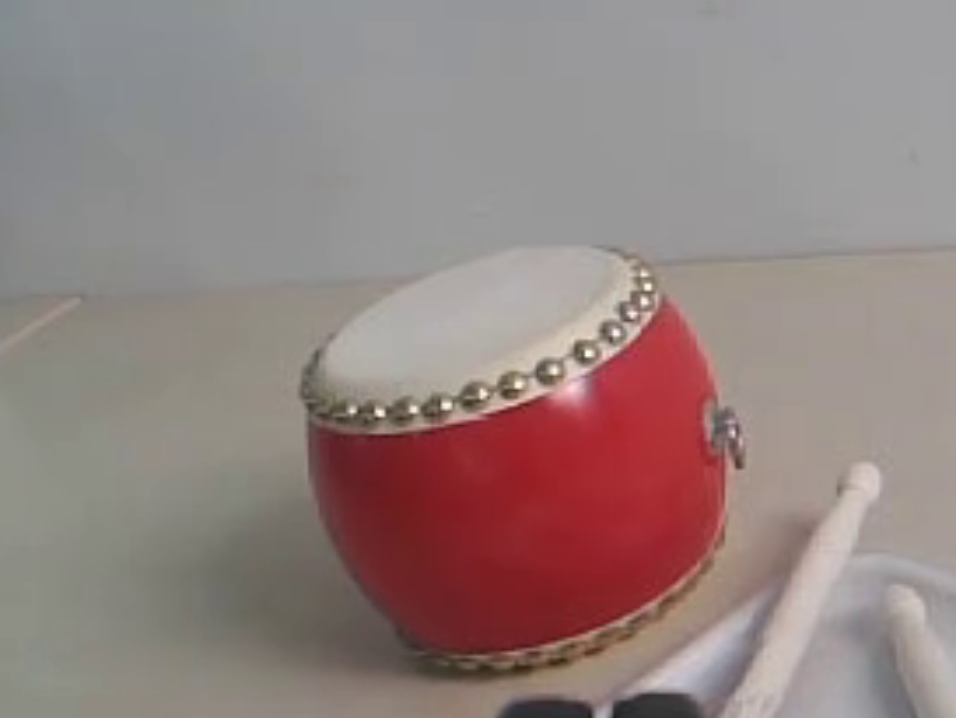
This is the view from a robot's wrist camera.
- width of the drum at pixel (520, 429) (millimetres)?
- roughly 132 mm
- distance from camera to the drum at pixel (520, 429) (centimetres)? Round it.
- 51 cm from the camera.
